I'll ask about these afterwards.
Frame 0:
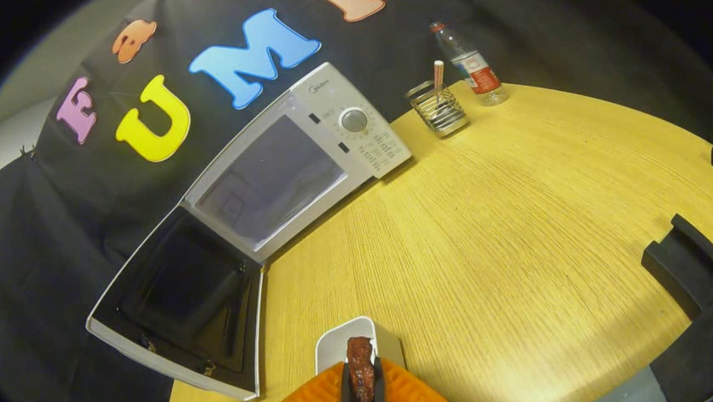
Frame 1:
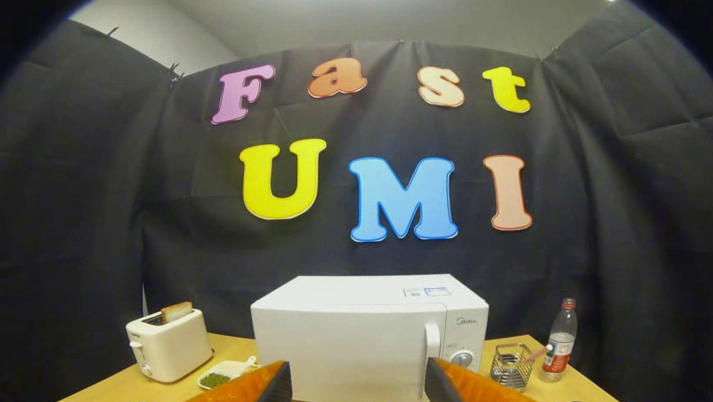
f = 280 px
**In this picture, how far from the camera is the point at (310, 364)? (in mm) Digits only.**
383

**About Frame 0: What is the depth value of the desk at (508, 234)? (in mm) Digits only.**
230

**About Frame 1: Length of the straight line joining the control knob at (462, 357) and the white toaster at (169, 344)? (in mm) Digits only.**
599

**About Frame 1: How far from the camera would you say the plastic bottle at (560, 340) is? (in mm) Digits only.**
371

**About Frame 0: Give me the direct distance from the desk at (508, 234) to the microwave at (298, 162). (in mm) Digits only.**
358

